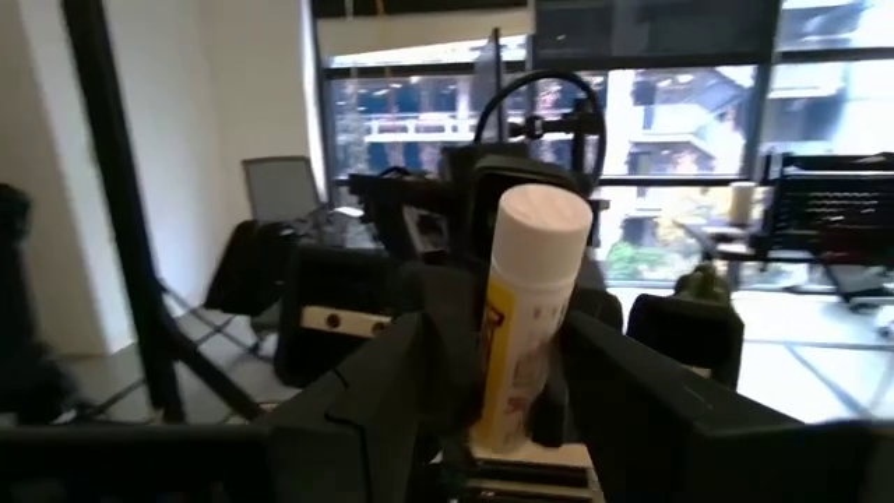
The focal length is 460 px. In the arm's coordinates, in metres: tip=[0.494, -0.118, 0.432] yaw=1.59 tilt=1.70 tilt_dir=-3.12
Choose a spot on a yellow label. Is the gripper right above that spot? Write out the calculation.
Yellow label: at (500, 299)
Where the gripper would land: (495, 413)
Gap right in the picture ≈ -0.001 m
Gap up in the picture ≈ -0.011 m (as if seen from straight overhead; perspective puts the point's pixel above the landing spot)
Picture right, in the arm's axes = (cos(yaw), sin(yaw)) = (cos(1.59), sin(1.59)) = (-0.019, 1.000)
Picture up, in the arm's axes = (-sin(yaw), cos(yaw)) = (-1.000, -0.019)
Move = gap right · picture right + gap up · picture up = -0.001 · (-0.019, 1.000) + (-0.011) · (-1.000, -0.019) = (0.011, -0.001) m
Target = tip + move = (0.494, -0.118) + (0.011, -0.001) = (0.505, -0.119) m
Distance to move = √(0.011² + (-0.001)²) = 0.011 m
Lined up (within 0.02 m)? 0.011 < 0.02, so yes
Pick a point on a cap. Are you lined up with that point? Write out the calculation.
Cap: at (545, 215)
Where the gripper would land: (495, 413)
Gap right in the picture ≈ 0.006 m
Gap up in the picture ≈ -0.015 m (as if seen from straight overhead; perspective puts the point's pixel above the landing spot)
Picture right, in the arm's axes = (cos(yaw), sin(yaw)) = (cos(1.59), sin(1.59)) = (-0.019, 1.000)
Picture up, in the arm's axes = (-sin(yaw), cos(yaw)) = (-1.000, -0.019)
Move = gap right · picture right + gap up · picture up = 0.006 · (-0.019, 1.000) + (-0.015) · (-1.000, -0.019) = (0.015, 0.006) m
Target = tip + move = (0.494, -0.118) + (0.015, 0.006) = (0.509, -0.112) m
Distance to move = √(0.015² + 0.006²) = 0.016 m
Lined up (within 0.02 m)? 0.016 < 0.02, so yes
